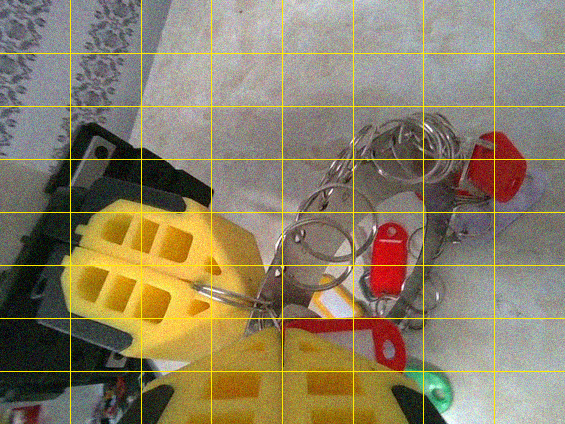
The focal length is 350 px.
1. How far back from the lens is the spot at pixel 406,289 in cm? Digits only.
20.3
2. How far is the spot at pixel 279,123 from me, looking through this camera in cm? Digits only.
33.5
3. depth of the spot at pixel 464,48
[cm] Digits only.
21.5
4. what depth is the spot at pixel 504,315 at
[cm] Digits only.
17.1
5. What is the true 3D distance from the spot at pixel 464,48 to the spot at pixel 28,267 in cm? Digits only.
25.5
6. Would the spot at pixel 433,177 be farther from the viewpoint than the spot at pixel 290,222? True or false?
False.
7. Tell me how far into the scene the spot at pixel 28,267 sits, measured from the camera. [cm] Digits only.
12.1
